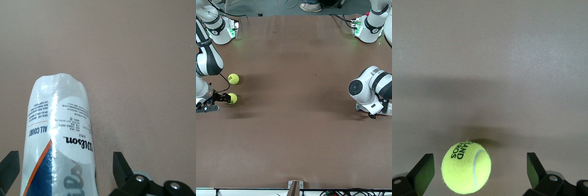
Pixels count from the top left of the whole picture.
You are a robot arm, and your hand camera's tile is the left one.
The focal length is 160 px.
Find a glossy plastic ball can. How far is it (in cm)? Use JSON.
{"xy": [60, 140], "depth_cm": 13.6}
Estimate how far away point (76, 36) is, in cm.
30.9
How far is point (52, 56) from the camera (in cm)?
29.3
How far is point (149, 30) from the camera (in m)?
0.288
